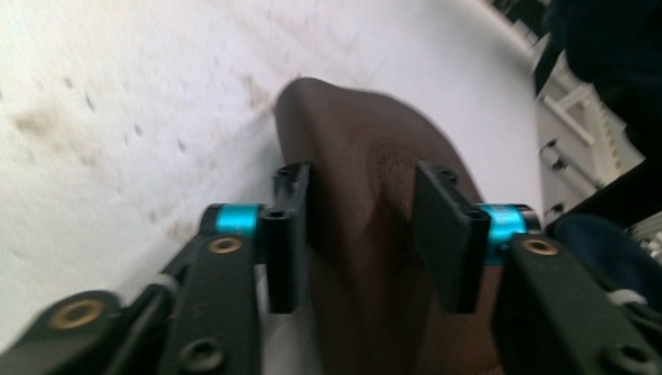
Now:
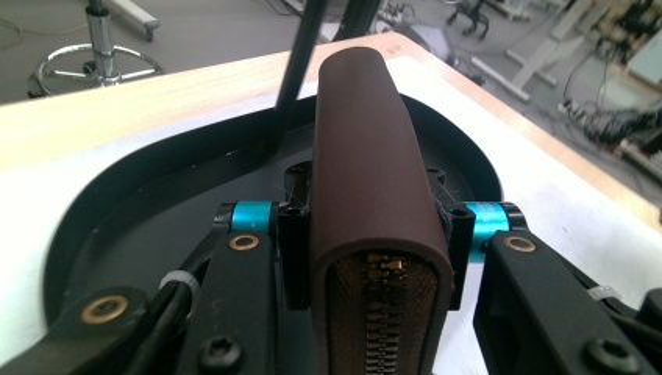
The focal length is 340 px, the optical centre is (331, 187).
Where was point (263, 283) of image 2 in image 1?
on the gripper
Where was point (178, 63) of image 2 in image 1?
out of view
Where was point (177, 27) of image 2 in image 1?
out of view
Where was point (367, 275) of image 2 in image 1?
moved
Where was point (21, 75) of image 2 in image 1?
out of view
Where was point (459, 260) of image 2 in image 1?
on the gripper
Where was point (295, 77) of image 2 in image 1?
out of view
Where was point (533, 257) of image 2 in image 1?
on the gripper
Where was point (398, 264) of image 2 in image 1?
moved
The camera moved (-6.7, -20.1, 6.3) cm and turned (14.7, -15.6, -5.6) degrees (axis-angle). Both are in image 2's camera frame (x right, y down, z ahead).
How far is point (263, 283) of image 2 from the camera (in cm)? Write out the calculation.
Same point in image 1: it moves with the camera, so can't triangulate
Depth ≈ 6.4 cm
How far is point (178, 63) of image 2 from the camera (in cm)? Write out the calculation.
Same point in image 1: out of view, so can't triangulate
Depth ≈ 135.3 cm
